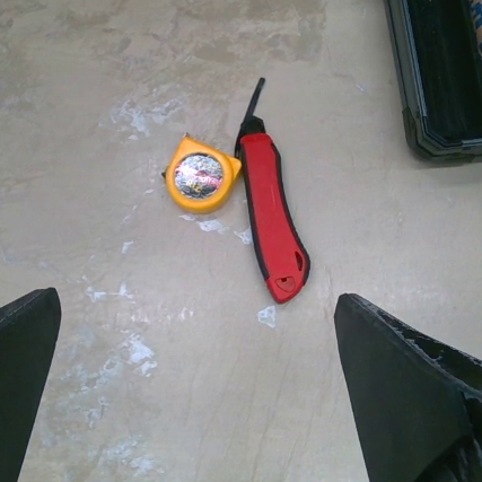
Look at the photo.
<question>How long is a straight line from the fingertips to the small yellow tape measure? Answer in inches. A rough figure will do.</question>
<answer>Looks like 10 in.</answer>
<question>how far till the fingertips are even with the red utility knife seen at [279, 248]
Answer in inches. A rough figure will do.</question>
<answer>About 6 in along the axis.</answer>
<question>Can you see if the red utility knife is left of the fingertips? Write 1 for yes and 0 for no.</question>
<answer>0</answer>
